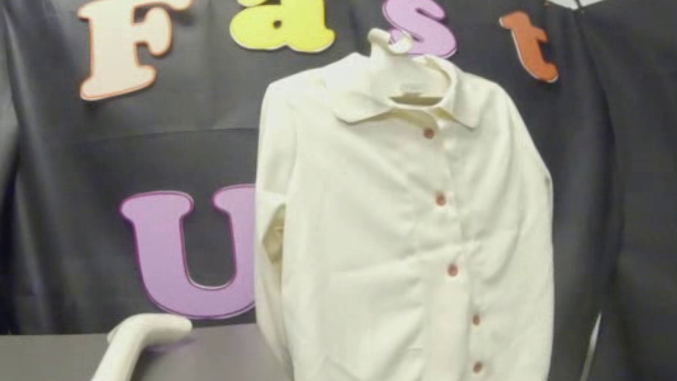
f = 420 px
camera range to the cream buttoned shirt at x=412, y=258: 48.6cm
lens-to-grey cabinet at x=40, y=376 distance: 30.5cm
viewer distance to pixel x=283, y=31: 86.2cm
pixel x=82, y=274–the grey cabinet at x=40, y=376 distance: 42.0cm
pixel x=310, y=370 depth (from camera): 42.3cm
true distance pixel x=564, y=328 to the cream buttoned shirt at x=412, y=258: 77.1cm
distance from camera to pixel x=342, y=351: 43.7cm
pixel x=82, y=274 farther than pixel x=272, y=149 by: 18.1cm
